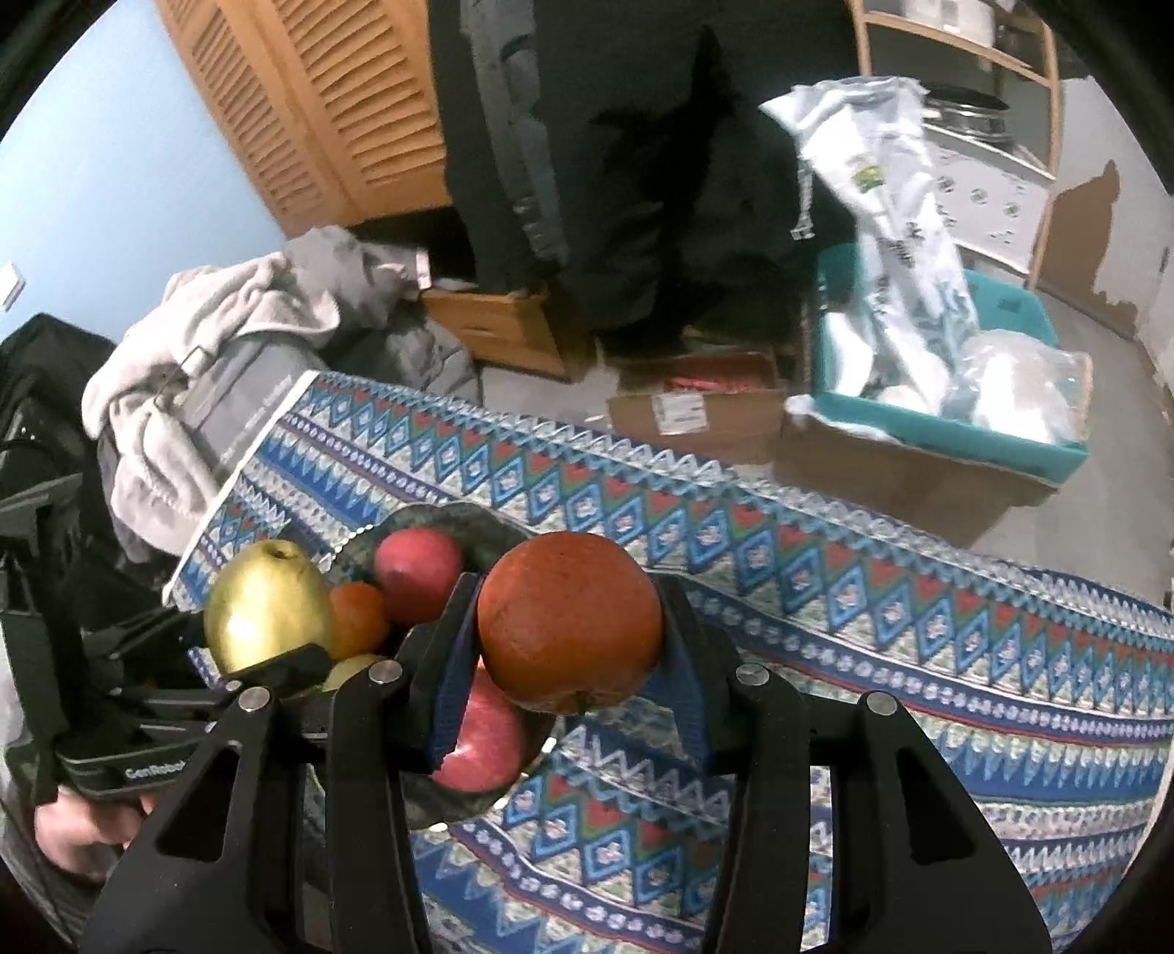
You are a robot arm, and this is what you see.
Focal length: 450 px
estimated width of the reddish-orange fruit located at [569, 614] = 41 millimetres
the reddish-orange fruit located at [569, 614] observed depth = 92 millimetres
